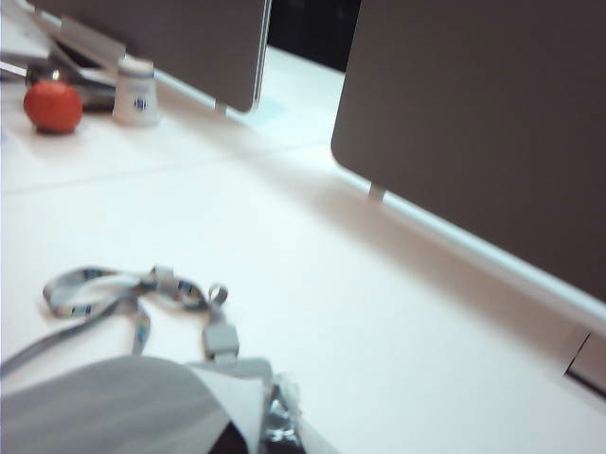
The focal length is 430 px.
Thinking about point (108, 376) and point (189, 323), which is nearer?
point (108, 376)

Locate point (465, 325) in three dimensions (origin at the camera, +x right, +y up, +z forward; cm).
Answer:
(15.2, -9.7, 42.0)

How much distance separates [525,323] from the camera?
443 mm

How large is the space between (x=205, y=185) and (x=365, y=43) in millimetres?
287

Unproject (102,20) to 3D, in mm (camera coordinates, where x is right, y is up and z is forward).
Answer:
(-497, 496, 1044)

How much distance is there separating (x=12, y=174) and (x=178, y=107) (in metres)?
0.39

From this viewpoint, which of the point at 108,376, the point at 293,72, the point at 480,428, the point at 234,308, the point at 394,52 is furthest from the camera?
the point at 293,72

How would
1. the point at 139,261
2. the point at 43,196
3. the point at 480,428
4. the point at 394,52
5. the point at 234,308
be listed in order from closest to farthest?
the point at 480,428 → the point at 234,308 → the point at 139,261 → the point at 43,196 → the point at 394,52

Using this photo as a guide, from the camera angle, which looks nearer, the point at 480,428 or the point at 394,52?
the point at 480,428

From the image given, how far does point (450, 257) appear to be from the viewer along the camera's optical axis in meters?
0.53

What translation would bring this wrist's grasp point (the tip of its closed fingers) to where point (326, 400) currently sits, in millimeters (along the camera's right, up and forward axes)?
(22, -90, 217)

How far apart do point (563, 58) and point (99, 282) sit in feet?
1.60

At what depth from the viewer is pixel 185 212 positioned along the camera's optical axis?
50.8cm

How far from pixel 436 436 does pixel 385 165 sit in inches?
15.16

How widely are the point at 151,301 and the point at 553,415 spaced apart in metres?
0.34

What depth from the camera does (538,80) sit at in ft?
1.48

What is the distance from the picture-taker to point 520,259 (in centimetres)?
51.4

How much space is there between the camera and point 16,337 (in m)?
0.31

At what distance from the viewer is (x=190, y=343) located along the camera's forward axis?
1.100 feet

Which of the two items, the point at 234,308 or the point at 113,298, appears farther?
the point at 234,308

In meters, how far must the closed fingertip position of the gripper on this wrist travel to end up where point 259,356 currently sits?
0.25

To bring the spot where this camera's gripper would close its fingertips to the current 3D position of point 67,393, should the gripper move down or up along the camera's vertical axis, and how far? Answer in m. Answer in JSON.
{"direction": "down", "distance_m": 0.072}

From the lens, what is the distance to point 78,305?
34.5cm

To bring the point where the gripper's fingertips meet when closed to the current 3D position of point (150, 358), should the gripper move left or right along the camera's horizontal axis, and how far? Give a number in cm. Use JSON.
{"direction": "left", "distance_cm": 10.4}

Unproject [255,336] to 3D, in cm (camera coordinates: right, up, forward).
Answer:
(-4.4, -9.1, 35.5)

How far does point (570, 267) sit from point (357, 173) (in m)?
0.30

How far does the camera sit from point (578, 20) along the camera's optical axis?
1.359 ft
